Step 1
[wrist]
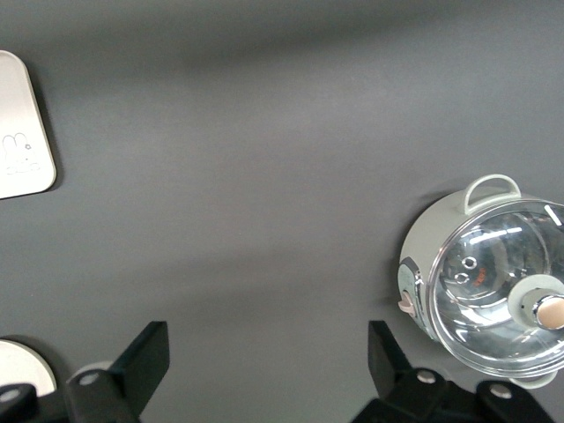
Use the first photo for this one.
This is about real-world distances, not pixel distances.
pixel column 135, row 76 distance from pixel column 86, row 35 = 0.095 meters
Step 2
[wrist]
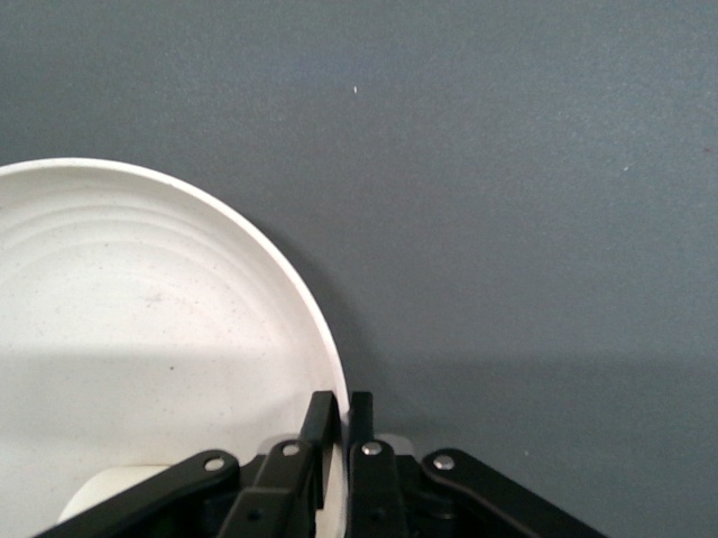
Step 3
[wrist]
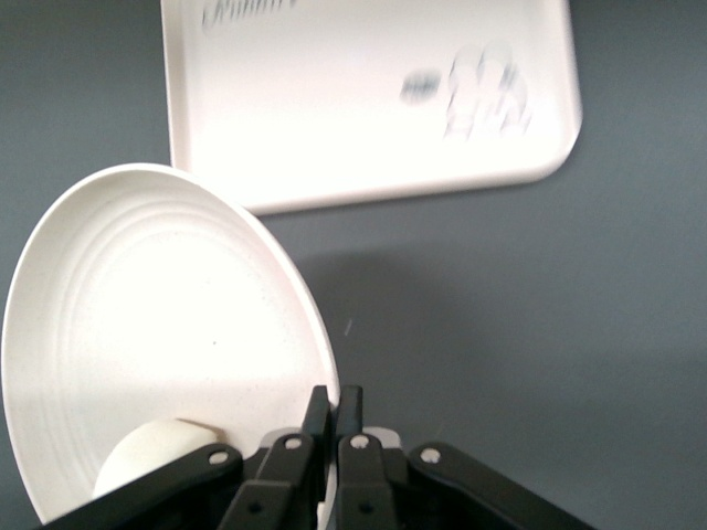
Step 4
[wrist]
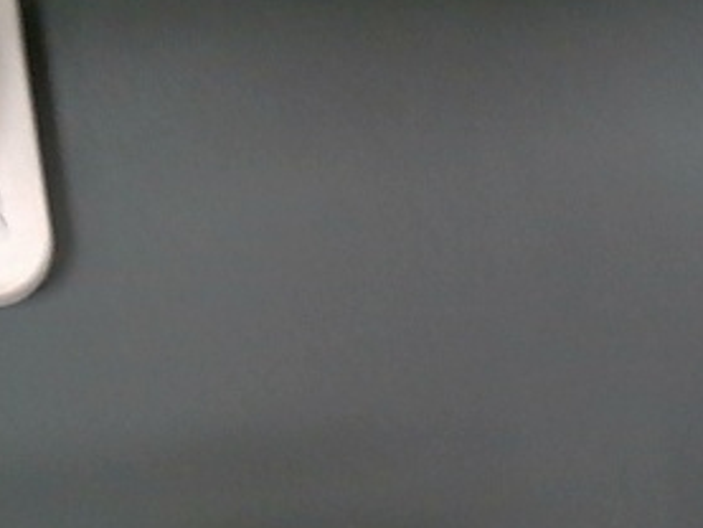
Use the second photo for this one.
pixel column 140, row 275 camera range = 0.174 meters
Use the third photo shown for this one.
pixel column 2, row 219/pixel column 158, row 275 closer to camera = pixel column 158, row 275
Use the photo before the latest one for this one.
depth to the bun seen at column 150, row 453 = 0.174 meters
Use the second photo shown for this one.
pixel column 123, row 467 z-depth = 0.182 meters
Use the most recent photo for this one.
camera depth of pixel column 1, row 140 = 0.562 meters
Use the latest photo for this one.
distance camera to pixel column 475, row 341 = 0.539 meters
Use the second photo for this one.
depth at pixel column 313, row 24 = 0.169 meters
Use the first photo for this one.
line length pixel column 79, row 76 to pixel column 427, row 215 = 0.585 meters
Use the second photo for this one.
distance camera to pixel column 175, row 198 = 0.167 meters
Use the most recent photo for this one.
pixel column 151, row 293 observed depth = 0.565 meters
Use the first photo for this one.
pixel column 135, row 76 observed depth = 0.532 meters
